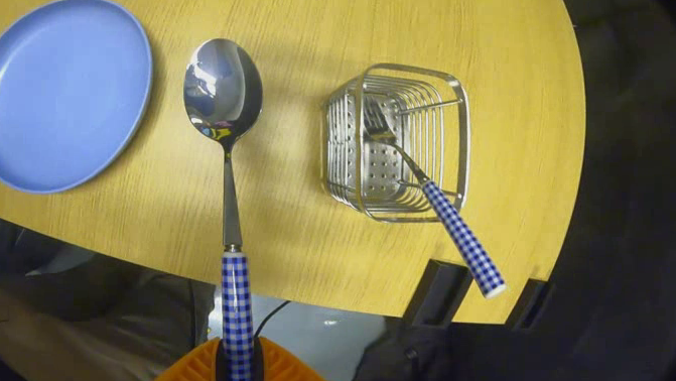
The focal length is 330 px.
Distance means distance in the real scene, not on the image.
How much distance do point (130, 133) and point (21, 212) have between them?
0.531 ft

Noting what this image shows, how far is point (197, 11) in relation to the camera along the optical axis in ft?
0.792

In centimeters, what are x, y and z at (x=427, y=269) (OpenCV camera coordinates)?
(9.4, 8.7, 31.8)

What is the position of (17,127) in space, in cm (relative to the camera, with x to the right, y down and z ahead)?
(-28.8, -7.9, 19.4)

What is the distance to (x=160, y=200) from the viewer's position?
24.9 cm

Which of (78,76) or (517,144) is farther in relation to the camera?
(517,144)

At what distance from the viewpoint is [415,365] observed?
124.1cm

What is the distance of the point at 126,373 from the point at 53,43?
15.01 inches

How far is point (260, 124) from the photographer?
0.873ft

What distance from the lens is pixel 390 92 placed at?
28.7cm

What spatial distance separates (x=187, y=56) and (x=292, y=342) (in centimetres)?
118.5

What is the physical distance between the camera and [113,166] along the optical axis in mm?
235

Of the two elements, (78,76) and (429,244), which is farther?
(429,244)

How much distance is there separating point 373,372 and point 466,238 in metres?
1.330

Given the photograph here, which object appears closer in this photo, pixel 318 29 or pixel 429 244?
pixel 318 29

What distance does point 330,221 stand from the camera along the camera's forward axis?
0.948ft

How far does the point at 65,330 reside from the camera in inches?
8.40

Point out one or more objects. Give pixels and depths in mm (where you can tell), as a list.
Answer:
- spoon (226, 130): 156 mm
- fork (460, 232): 180 mm
- blue plate (59, 94): 208 mm
- wire cutlery holder (405, 136)
